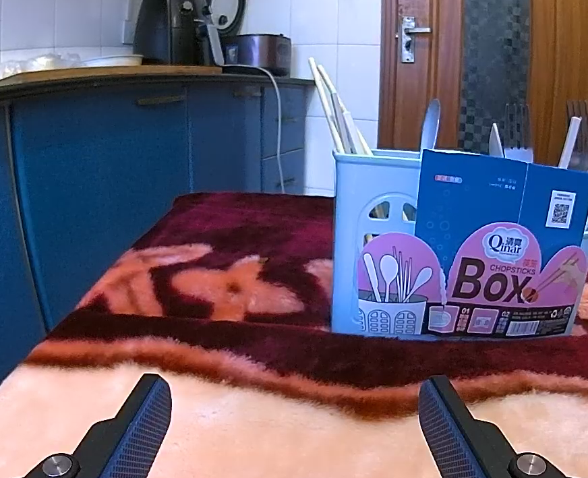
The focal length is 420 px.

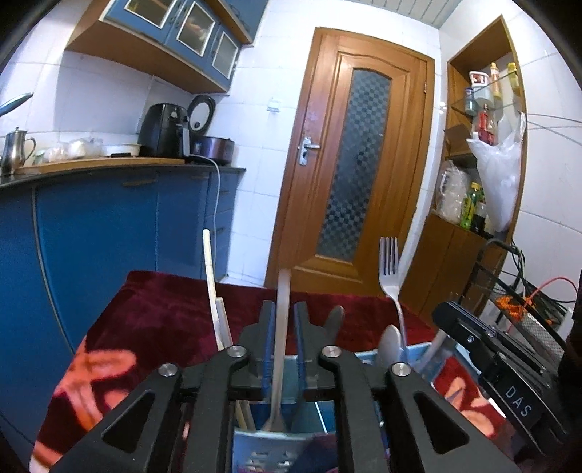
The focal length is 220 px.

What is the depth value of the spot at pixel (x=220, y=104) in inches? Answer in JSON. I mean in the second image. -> {"answer_in": 49.6}
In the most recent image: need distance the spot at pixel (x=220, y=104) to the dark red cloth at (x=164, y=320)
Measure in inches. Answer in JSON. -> {"answer_in": 58.9}
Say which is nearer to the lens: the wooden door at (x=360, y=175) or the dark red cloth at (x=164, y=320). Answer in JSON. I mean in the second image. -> {"answer": "dark red cloth"}
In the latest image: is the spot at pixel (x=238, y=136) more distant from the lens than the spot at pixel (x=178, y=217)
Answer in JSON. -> {"answer": true}
